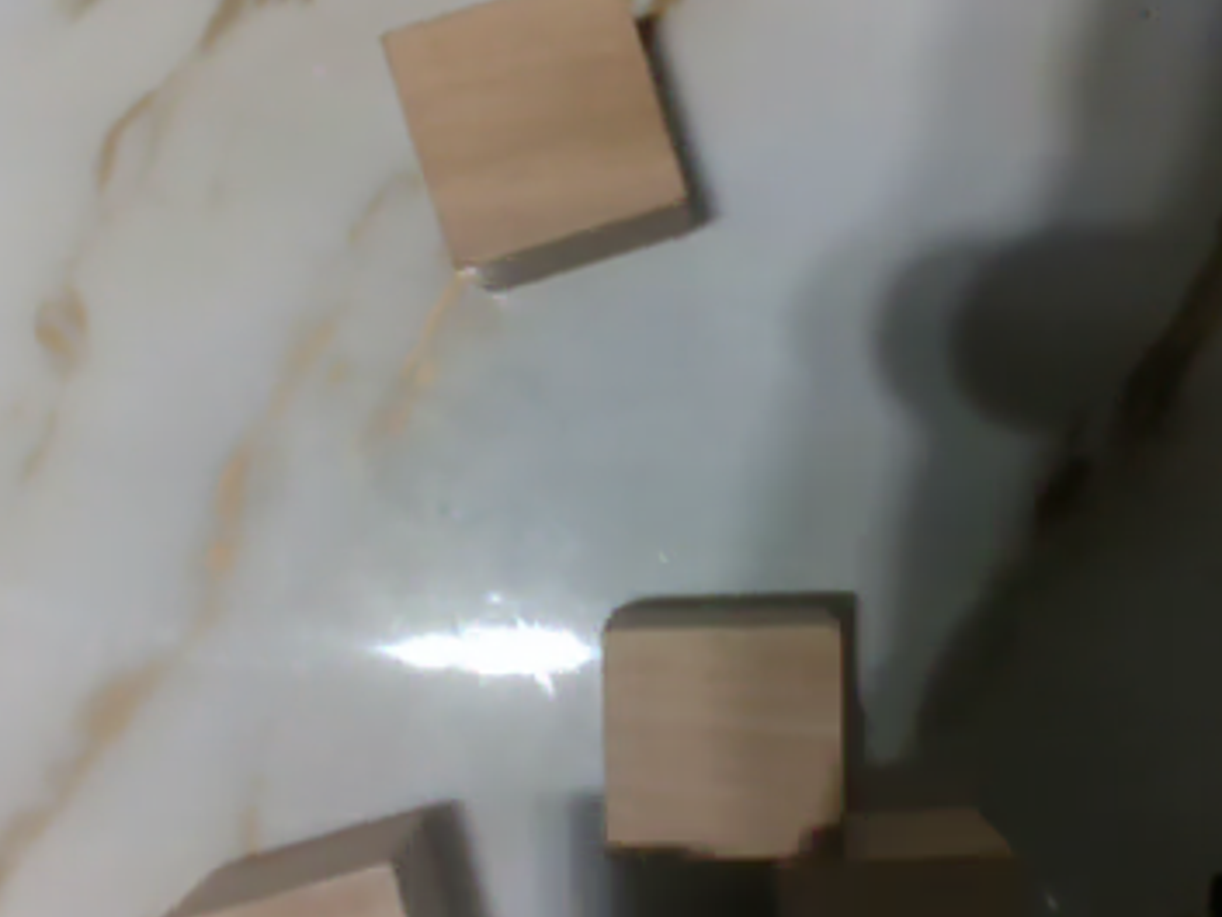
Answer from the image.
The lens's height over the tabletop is 0.221 metres.
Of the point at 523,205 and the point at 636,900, the point at 523,205 is higher.
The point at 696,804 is 0.027 metres above the tabletop.
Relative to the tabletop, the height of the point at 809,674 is 0.028 metres.
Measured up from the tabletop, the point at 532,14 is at 0.030 metres.
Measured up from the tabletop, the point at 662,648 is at 0.027 metres.
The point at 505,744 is 0.000 metres above the tabletop.
